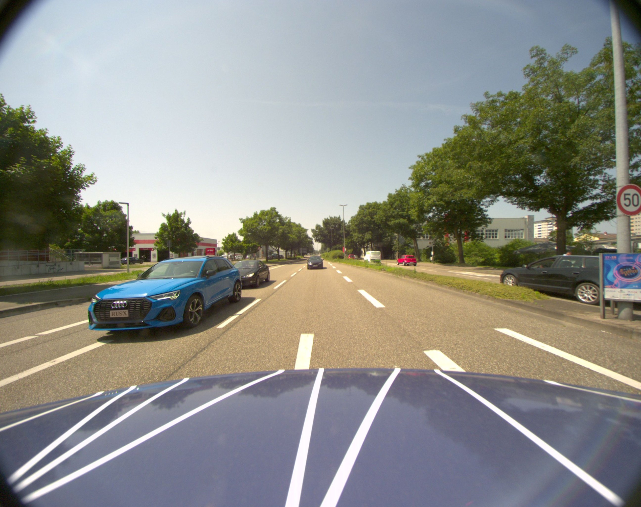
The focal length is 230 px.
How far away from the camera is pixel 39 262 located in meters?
19.2

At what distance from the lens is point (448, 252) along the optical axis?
40.9 m

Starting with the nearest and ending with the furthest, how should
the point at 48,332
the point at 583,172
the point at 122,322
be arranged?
1. the point at 122,322
2. the point at 48,332
3. the point at 583,172

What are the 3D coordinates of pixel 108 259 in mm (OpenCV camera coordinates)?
(-22693, 311, 23951)

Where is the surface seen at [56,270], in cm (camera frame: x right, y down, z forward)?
(-2247, 126, 1909)

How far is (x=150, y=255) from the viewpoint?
57.0m

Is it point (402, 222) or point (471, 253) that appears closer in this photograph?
point (402, 222)

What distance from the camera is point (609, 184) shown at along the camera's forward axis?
45.3 feet

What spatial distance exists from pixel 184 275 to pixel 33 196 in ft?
29.1

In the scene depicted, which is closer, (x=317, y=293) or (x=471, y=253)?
(x=317, y=293)

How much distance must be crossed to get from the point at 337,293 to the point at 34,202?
44.3ft

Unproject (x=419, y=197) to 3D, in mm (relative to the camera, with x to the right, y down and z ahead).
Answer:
(11519, -6853, 26431)

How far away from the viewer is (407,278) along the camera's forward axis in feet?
42.6

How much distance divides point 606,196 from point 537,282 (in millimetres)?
11618

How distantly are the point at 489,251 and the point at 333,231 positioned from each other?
148ft

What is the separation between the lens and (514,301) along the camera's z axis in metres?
6.22

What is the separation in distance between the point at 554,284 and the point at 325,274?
13.3 metres

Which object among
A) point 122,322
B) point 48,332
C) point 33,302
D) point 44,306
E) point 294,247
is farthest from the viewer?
point 294,247

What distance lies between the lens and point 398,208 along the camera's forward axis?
39646 mm

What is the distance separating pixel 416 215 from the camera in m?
27.2

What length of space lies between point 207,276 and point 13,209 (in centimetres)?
953

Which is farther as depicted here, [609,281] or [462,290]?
[462,290]

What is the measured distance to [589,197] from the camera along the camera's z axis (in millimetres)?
15279
